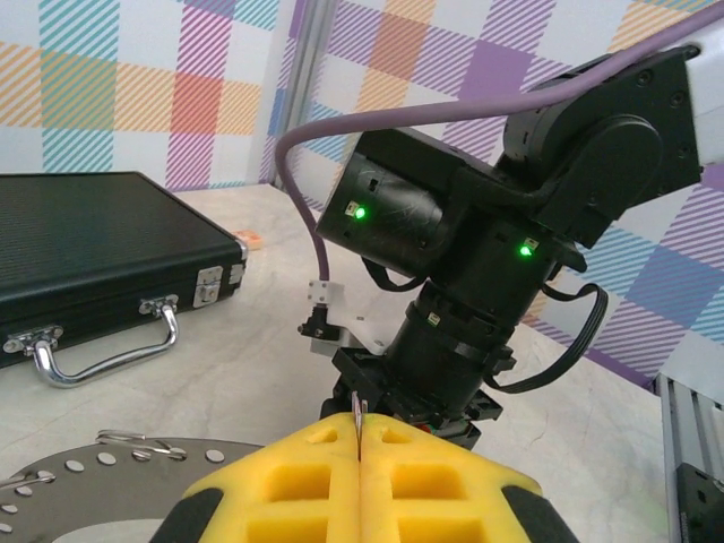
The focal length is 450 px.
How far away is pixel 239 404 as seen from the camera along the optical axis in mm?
347

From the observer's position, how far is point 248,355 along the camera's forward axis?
1.313 feet

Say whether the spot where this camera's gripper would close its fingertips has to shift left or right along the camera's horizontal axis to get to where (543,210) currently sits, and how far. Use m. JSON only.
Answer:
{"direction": "right", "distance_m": 0.083}

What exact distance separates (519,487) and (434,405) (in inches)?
7.13

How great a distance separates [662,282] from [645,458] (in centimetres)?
27.2

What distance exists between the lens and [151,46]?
58.8cm

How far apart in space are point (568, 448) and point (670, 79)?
1.156ft

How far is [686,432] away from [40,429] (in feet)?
2.073

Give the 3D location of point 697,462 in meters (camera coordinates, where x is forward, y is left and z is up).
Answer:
(0.464, -0.360, -0.199)

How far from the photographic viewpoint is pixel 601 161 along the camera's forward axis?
7.31 inches

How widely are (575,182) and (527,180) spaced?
34 mm

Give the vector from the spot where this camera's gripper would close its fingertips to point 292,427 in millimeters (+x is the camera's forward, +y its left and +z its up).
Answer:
(250, 50, -84)

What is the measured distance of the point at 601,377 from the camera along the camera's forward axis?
0.566 m

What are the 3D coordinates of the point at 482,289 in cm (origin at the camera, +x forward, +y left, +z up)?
(22.4, -6.4, -0.8)

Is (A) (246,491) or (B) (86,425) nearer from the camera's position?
(A) (246,491)

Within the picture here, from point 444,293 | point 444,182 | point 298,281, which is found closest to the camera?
point 444,182

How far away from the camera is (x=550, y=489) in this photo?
0.366 metres

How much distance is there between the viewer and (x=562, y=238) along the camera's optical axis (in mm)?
213

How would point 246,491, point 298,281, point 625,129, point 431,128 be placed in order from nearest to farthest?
point 246,491
point 625,129
point 298,281
point 431,128

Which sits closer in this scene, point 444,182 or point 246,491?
point 246,491

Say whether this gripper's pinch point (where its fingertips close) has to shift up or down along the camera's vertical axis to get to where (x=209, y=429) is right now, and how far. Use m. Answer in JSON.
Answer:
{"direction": "down", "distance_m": 0.077}

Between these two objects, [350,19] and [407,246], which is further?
[350,19]

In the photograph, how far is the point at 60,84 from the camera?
52.1 cm

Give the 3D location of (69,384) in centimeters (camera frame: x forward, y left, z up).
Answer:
(30.6, 19.9, -7.7)

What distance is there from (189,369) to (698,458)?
52.6 centimetres

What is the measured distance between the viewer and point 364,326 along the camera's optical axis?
0.302 metres

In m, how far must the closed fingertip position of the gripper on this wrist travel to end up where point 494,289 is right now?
0.149
